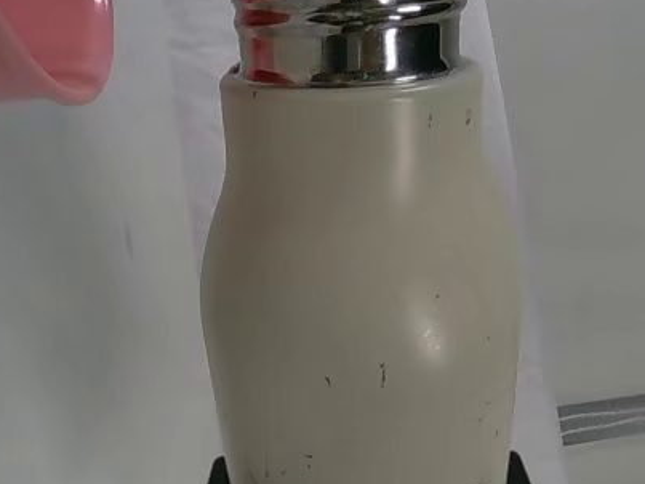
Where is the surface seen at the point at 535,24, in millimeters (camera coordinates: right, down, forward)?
(273, -278, 809)

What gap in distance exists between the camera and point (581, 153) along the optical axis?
809 mm

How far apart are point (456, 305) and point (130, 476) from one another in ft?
0.865

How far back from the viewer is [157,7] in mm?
548

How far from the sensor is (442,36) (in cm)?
10.9

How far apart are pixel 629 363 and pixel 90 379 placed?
0.717 metres

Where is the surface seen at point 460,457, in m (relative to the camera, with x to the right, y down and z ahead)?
(0.029, 0.046, 0.131)

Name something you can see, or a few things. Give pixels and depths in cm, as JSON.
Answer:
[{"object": "thermos", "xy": [364, 354], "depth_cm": 11.7}]

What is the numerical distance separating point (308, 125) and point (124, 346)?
272mm

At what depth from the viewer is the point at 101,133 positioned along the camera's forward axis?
1.218 ft

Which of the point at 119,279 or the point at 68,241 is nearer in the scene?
the point at 68,241

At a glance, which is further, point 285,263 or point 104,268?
point 104,268

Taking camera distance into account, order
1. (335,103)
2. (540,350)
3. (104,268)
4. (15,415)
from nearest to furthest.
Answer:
(335,103)
(15,415)
(104,268)
(540,350)

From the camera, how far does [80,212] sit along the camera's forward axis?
0.322 m

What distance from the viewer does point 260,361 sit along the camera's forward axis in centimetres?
12.5

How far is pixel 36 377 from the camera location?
9.74 inches

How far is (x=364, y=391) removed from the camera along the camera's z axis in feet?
0.394

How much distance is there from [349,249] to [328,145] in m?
0.019
